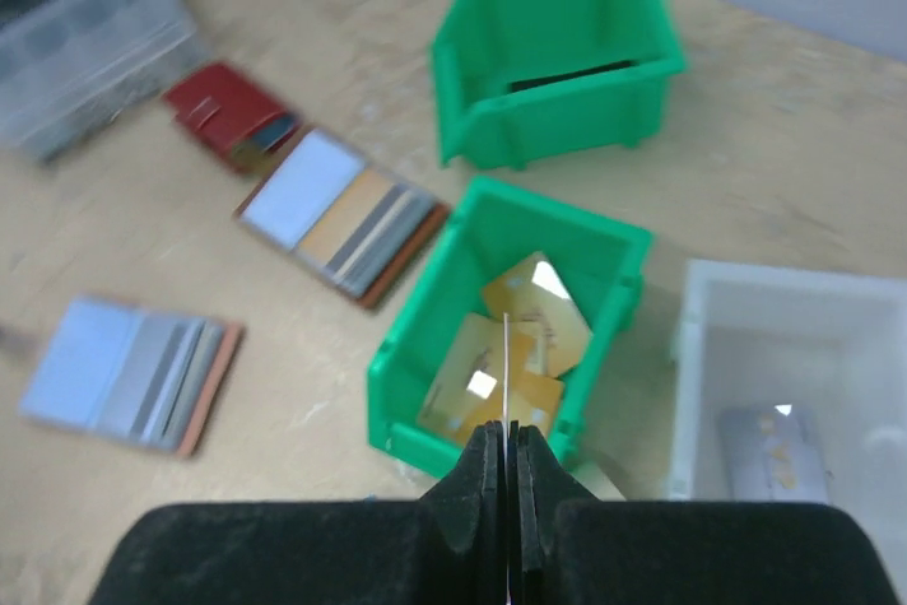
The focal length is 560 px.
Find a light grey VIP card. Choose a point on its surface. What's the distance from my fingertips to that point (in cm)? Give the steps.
Where the fingertips would meet: pixel (510, 411), depth ≈ 14.8 cm
Light grey VIP card: pixel (775, 468), depth ≈ 33.6 cm
Forward = object depth - fingertip depth = 33.6 - 14.8 = 18.8 cm
Right of the fingertips ≈ 15.9 cm
Down from the fingertips ≈ 6.8 cm
Straight-line distance = sqrt(forward^2 + right^2 + down^2) = sqrt(18.8^2 + 15.9^2 + 6.8^2) = 25.5 cm
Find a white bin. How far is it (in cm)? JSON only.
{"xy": [801, 338], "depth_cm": 34.2}
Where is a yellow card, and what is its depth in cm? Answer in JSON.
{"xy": [528, 293], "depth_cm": 39.2}
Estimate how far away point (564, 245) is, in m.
0.364
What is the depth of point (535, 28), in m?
0.443
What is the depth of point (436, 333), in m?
0.361
